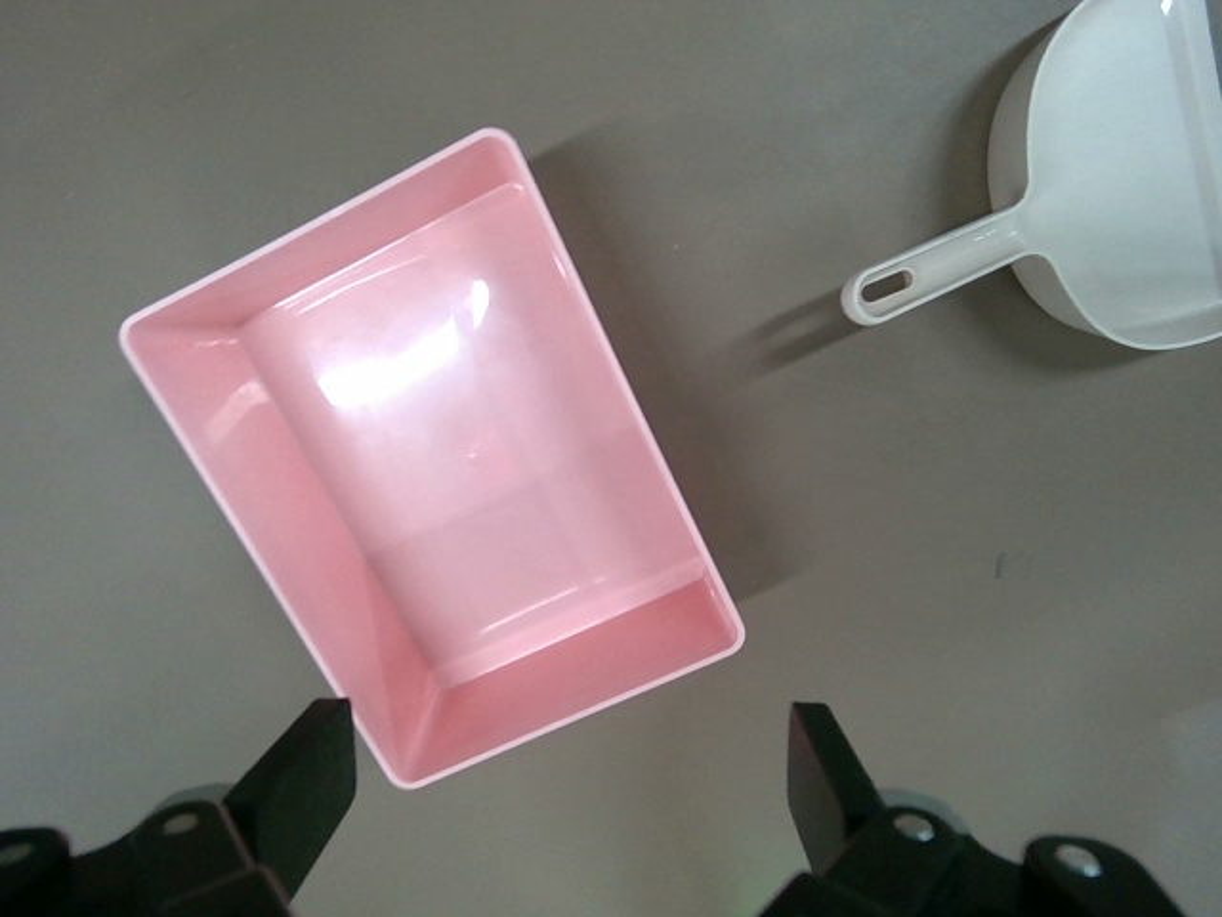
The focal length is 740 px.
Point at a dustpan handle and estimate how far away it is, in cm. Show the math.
Pixel: (982, 247)
Edge pixels: (924, 242), (946, 291)
Size in the image = √((946 - 924)² + (291 - 242)²) = 54 px
Actual size ≈ 3.1 cm
Distance from the camera = focal length × actual size / size in the image = 740 × 3.1 / 54 = 42.5 cm
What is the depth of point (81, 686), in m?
0.554
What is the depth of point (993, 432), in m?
0.515
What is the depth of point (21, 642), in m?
0.545
